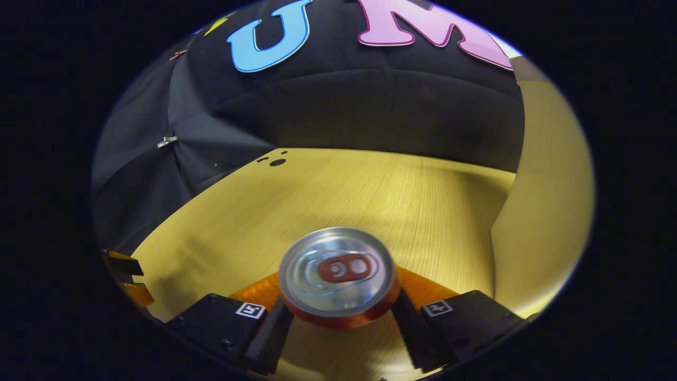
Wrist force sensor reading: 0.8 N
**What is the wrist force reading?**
0.8 N

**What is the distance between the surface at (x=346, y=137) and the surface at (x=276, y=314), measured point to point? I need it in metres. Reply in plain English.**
Straight-line distance, the surface at (x=346, y=137) to the surface at (x=276, y=314): 0.486 meters.

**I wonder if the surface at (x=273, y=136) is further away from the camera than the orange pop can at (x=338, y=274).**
yes

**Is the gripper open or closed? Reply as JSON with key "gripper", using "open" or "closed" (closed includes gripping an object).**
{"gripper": "closed"}

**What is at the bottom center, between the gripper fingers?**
A drink can

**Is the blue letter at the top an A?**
No, the blue letter looks like a U.

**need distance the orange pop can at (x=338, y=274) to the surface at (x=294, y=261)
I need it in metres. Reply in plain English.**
The distance of the orange pop can at (x=338, y=274) from the surface at (x=294, y=261) is about 0.028 meters.

